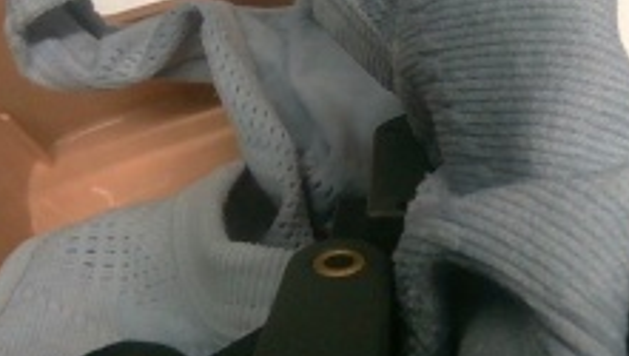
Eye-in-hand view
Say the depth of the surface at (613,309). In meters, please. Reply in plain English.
From the lens, the surface at (613,309) is about 0.064m away.
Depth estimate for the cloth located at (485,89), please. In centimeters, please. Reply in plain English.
The depth of the cloth located at (485,89) is 7.4cm.
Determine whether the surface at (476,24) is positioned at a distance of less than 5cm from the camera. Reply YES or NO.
NO.
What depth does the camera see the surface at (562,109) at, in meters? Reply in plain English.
The estimated depth of the surface at (562,109) from the camera is 0.069m.
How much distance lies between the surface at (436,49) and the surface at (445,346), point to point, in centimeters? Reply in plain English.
The Euclidean distance from the surface at (436,49) to the surface at (445,346) measures 3.7cm.
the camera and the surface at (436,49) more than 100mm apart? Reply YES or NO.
NO.
